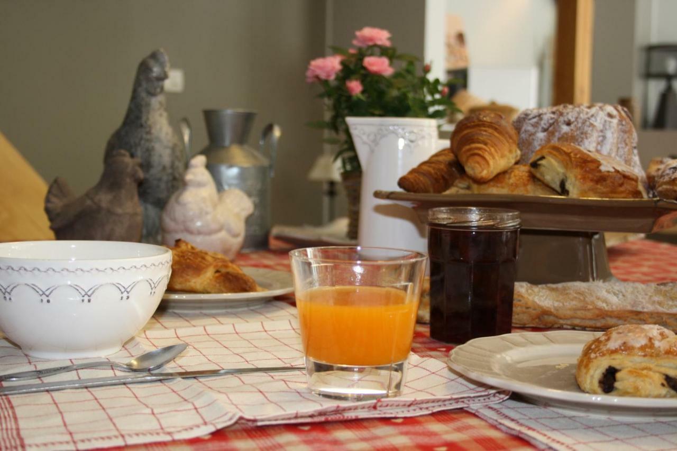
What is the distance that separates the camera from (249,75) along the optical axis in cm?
468

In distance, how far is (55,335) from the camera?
71 centimetres

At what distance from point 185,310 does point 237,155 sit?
0.73 metres

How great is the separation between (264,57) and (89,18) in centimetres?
118

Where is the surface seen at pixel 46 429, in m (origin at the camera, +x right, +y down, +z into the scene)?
(-0.22, 0.16, 0.55)

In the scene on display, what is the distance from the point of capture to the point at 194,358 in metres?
0.77

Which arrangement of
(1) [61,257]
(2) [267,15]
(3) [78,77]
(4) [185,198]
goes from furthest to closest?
(2) [267,15], (3) [78,77], (4) [185,198], (1) [61,257]

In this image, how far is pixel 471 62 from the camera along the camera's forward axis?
5.47 meters

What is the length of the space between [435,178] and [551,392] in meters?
0.59

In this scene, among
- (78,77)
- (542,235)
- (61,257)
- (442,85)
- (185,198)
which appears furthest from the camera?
(78,77)

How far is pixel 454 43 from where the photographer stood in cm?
513

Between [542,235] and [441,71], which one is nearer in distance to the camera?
[542,235]

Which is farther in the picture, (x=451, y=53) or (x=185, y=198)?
(x=451, y=53)

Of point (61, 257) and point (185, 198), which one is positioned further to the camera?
point (185, 198)

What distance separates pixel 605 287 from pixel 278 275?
534mm

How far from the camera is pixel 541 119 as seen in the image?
52.2 inches

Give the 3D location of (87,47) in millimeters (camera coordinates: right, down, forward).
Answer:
(-1407, -999, 4027)

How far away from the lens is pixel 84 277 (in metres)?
0.70

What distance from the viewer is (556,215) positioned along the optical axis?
1021 mm

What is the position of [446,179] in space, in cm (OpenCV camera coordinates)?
(17, -7, 114)

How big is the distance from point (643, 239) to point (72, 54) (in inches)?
125

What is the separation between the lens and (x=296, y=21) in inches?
194

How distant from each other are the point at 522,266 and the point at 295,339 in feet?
1.42
